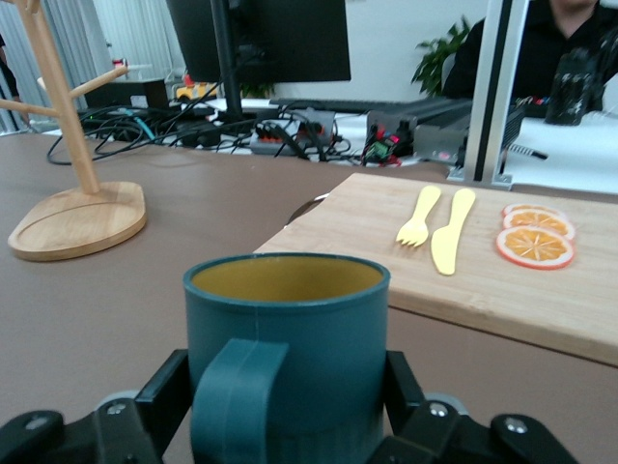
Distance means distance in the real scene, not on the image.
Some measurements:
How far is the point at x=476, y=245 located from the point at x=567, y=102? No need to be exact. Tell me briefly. About 73cm, straight-line.
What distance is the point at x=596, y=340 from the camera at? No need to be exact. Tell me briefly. It's about 22cm away.
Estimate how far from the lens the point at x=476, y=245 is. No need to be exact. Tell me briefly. Roughly 32cm.
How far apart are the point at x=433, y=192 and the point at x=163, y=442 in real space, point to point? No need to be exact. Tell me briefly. Roughly 37cm in a straight line.
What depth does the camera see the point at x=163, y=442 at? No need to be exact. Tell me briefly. 12cm, roughly.
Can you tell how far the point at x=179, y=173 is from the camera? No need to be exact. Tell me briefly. The camera is 61cm from the point at x=179, y=173.
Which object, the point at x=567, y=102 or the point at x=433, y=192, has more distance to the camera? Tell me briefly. I'd go with the point at x=567, y=102.
